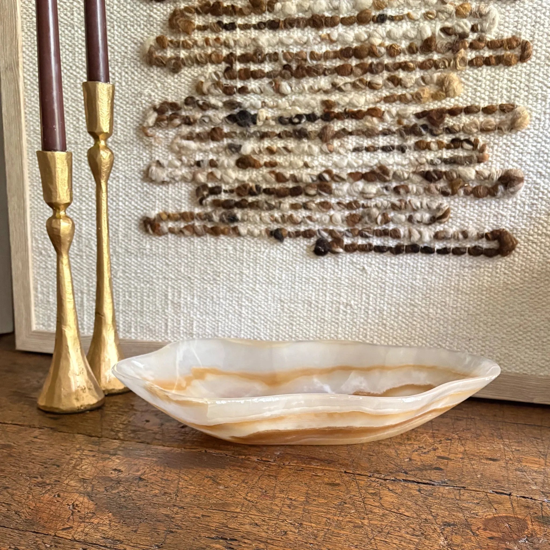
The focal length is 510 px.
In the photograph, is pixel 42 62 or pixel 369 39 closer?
pixel 42 62

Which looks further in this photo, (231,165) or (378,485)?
(231,165)

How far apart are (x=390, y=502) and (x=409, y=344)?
25 centimetres

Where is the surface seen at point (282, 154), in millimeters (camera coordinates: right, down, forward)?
(8, -134, 568)

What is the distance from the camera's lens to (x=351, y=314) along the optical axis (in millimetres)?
573

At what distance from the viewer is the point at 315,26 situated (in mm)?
539

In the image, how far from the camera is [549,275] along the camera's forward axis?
1.69ft

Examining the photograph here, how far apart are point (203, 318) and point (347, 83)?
1.02 feet

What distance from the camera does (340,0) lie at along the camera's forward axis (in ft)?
1.74

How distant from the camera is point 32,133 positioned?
2.06 feet

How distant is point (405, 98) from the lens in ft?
1.73

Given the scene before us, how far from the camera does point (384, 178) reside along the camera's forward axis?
541 millimetres

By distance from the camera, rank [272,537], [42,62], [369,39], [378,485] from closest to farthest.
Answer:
[272,537]
[378,485]
[42,62]
[369,39]

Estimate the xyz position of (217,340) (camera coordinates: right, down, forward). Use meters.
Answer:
(-0.06, 0.07, 0.52)

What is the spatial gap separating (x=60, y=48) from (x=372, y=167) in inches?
15.3

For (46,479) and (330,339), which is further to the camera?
(330,339)

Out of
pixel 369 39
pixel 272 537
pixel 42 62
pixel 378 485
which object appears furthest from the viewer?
pixel 369 39

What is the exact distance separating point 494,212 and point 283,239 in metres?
0.22

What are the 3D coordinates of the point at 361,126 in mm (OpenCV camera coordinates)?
(92, -159, 544)

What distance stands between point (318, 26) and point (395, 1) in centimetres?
8

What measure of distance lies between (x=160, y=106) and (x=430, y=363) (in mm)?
406

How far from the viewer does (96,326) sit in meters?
0.53

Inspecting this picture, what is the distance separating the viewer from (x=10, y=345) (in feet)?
2.26
